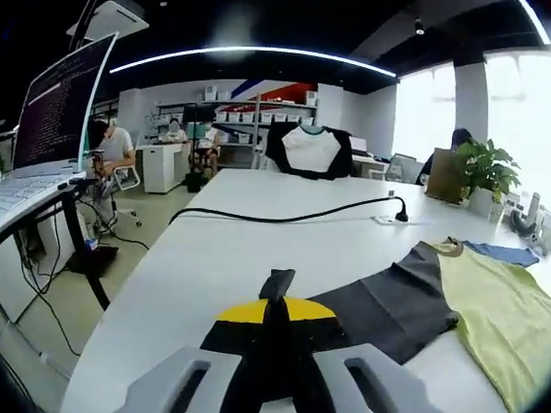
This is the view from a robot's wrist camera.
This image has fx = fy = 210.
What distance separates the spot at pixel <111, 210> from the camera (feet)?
about 4.9 ft
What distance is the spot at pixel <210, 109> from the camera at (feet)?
about 10.6 ft
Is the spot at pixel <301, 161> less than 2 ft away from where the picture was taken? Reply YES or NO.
NO
